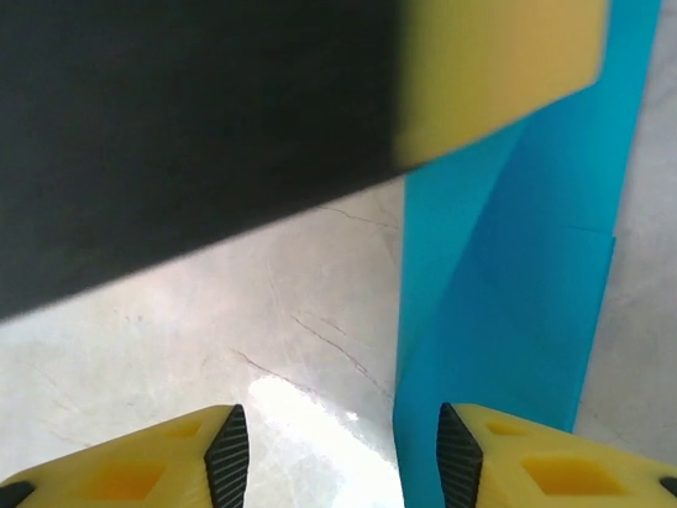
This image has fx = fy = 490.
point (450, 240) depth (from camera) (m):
0.12
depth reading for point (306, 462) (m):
0.13
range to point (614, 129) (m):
0.10
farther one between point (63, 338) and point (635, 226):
point (63, 338)
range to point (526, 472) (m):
0.07
